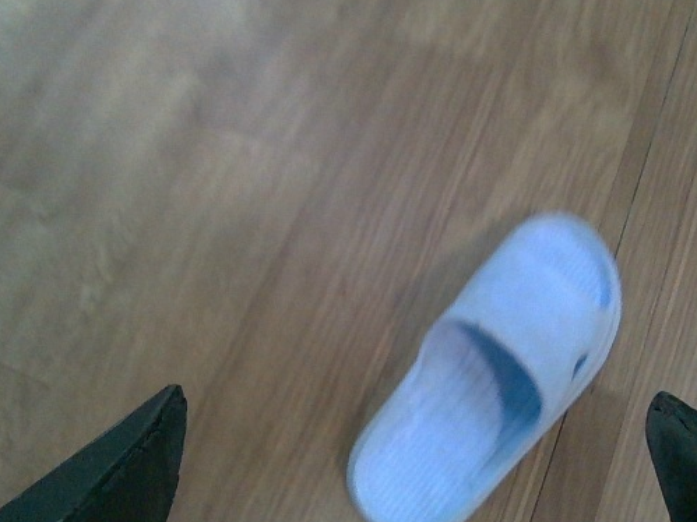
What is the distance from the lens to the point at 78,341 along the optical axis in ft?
1.594

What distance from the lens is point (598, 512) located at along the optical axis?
35.0 cm

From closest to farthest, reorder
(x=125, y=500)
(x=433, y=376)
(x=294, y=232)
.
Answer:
(x=125, y=500)
(x=433, y=376)
(x=294, y=232)

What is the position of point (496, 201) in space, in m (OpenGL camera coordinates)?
(0.122, 0.049, -0.456)

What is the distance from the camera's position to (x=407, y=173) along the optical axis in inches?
18.83

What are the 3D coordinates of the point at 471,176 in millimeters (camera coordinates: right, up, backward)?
(105, 72, -472)

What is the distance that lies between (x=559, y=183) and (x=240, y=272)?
27.6 cm

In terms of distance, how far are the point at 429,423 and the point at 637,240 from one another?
0.216 m

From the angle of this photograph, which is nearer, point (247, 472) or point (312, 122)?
point (247, 472)

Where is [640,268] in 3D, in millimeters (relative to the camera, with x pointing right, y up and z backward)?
(220, -6, -409)

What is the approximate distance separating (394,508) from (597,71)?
1.329 feet

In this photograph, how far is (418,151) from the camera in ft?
1.592

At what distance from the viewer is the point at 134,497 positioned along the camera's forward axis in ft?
0.264

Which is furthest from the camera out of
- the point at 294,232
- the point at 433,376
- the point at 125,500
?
the point at 294,232

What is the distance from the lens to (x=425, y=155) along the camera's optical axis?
48.3 centimetres

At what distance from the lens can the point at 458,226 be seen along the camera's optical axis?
0.456 metres

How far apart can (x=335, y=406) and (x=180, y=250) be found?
7.97 inches

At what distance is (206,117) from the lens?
0.559 m

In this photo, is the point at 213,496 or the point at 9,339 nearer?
the point at 213,496

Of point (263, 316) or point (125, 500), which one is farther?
point (263, 316)

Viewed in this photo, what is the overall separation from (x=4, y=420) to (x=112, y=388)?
0.319 ft

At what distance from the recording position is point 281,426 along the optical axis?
1.369ft

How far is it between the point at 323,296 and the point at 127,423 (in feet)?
1.210
